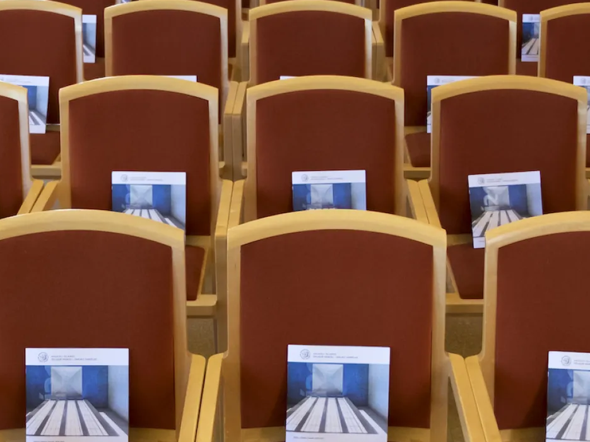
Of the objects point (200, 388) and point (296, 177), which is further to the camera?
point (296, 177)

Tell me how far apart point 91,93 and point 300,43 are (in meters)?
0.94

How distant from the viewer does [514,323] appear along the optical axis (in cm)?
209

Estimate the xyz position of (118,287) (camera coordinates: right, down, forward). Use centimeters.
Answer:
(-39, 15, 207)

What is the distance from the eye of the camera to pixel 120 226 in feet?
6.69

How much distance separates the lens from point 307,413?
2085mm

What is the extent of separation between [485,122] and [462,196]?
0.79 ft

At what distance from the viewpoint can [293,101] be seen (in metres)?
2.76

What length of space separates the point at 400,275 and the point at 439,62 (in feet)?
5.16

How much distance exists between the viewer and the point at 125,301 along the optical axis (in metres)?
2.08

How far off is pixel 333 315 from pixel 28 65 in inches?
76.6

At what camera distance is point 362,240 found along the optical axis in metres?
2.04

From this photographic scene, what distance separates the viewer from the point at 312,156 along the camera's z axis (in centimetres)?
279

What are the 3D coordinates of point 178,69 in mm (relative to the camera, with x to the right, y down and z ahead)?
(-430, -558, 3434)

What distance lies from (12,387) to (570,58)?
2382 mm

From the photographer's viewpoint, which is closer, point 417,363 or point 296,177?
point 417,363

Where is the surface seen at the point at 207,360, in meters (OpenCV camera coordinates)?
(-0.20, 0.32, 2.15)

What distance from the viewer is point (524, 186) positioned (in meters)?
2.82

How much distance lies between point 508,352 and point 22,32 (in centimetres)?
224

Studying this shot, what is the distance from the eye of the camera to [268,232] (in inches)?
79.9

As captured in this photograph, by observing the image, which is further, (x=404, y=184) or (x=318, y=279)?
(x=404, y=184)
